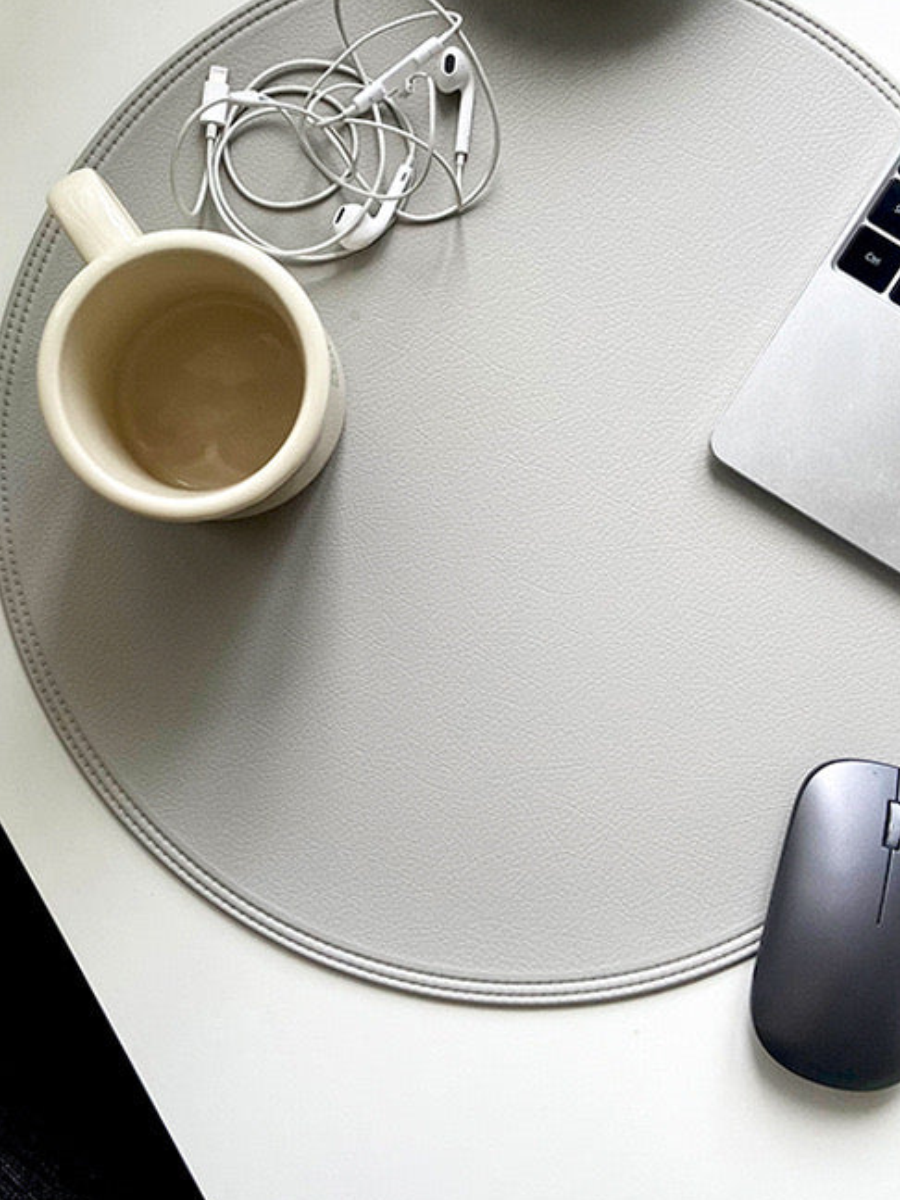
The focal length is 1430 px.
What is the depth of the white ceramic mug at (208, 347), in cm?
59.3
